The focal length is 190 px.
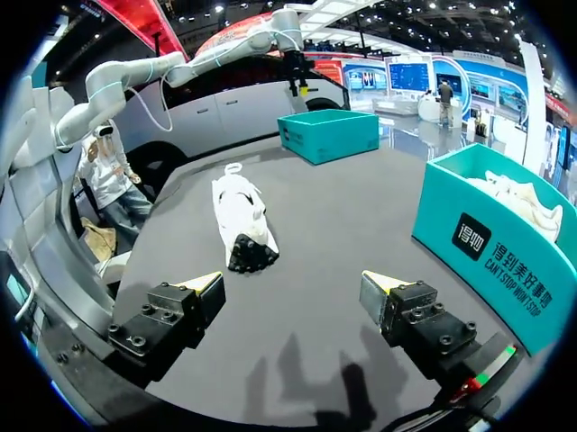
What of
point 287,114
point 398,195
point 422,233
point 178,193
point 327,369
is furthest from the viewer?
point 287,114

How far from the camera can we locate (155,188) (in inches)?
92.49

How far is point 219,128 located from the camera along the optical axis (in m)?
2.411

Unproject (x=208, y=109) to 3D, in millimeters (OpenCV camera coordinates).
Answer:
(-1158, -1356, 2212)

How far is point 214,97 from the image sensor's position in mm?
2159

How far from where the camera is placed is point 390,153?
2.100ft

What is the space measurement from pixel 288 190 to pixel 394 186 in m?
0.282

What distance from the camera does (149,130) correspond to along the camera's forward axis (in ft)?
6.467

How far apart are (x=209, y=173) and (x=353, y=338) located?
2.596ft

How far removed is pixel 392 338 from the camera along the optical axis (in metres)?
0.063

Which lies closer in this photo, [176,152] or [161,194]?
[161,194]

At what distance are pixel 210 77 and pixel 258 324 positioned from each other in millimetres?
2913

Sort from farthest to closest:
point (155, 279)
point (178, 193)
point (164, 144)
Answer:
point (164, 144), point (178, 193), point (155, 279)

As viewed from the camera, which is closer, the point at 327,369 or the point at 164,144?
the point at 327,369

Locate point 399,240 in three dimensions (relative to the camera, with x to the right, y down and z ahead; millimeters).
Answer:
(189, 59, 296)

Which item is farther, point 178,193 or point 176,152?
point 176,152

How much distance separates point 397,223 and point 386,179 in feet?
0.628

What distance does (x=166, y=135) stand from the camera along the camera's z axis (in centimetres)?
212.5

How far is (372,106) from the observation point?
5.762m

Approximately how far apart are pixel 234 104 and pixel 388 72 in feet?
20.132

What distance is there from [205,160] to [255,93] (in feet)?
6.334

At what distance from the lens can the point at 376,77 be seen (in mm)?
5344

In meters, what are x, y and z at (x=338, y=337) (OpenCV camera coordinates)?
(0.055, 0.156, 0.186)
